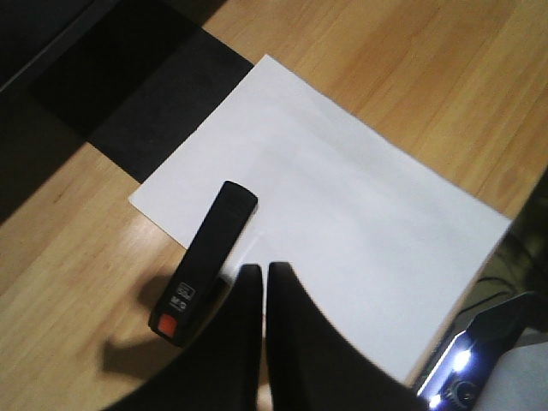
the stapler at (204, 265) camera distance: 34.0cm
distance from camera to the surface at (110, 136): 44.4cm
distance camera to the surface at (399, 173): 43.1cm
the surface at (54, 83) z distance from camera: 46.5cm
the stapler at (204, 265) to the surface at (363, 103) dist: 24.7cm
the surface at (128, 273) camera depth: 40.4cm
